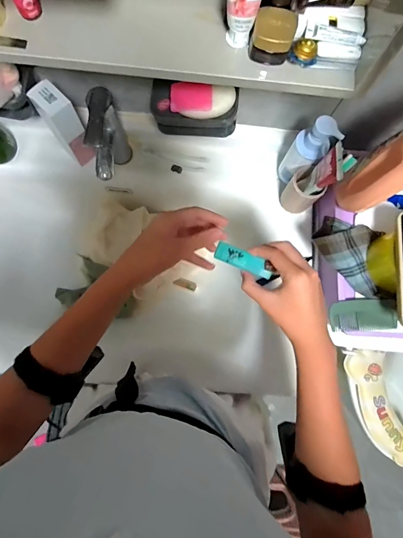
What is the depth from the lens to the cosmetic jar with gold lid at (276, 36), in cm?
37.0
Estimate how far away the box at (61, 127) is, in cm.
58.4
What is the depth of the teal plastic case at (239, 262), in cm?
42.0
